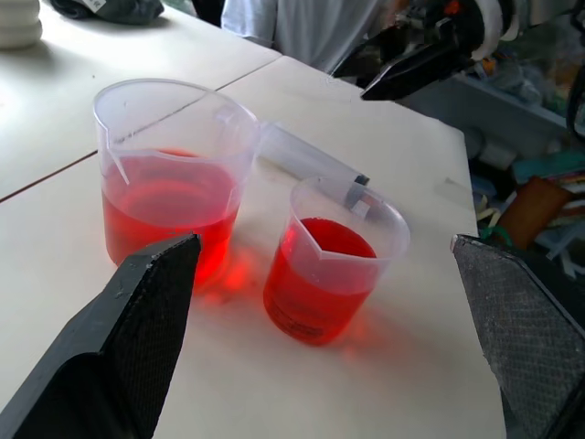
Prompt: From the camera's point of view, is the spot at pixel (542, 415) or the spot at pixel (430, 24) farther away?
Response: spot at pixel (430, 24)

Prompt: Can you tell me which is farther away, the spot at pixel (291, 18) or the spot at pixel (82, 80)?
Response: spot at pixel (291, 18)

Prompt: For the spot at pixel (16, 302) and the spot at pixel (7, 94), whose distance to the camera is larger?
Response: spot at pixel (7, 94)

